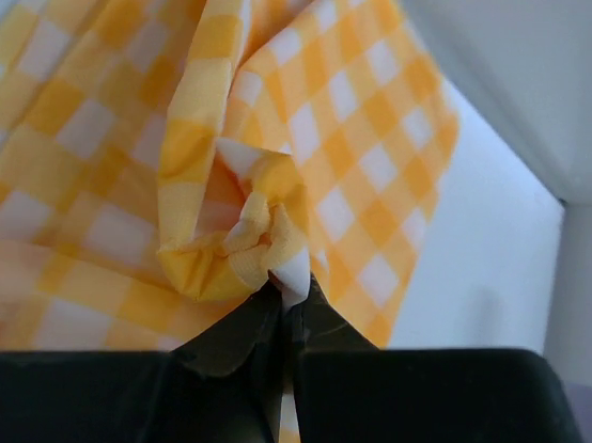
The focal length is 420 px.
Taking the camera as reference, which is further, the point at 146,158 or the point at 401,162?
the point at 401,162

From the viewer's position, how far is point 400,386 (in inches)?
1.24

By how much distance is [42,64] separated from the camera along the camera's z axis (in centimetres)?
18.3

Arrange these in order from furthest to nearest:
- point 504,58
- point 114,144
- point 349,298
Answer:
point 504,58, point 349,298, point 114,144

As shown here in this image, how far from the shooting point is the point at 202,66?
0.18 meters

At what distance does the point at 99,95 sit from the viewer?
195 mm

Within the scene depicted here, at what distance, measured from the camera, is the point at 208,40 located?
18.7 centimetres

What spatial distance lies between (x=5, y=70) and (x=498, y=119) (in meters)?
0.46

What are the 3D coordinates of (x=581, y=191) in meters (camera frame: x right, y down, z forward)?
(0.423, -0.044, 0.595)

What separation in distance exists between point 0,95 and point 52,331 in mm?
98

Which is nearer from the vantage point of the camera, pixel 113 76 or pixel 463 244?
pixel 113 76

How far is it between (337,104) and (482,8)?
0.17 m

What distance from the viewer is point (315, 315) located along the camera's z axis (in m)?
0.10

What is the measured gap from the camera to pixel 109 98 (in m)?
0.20

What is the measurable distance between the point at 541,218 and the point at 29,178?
60.2 centimetres

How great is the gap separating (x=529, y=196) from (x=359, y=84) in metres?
0.38

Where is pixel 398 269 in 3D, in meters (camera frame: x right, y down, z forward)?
(0.070, 0.033, 0.281)

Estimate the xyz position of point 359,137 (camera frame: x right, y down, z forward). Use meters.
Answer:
(0.042, -0.056, 0.276)

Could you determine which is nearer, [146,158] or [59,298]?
[59,298]

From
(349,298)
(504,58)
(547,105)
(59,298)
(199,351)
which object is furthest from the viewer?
(547,105)

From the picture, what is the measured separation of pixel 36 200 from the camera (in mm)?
181

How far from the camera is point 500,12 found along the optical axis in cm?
32.6

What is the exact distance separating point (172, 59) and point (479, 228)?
1.195 feet
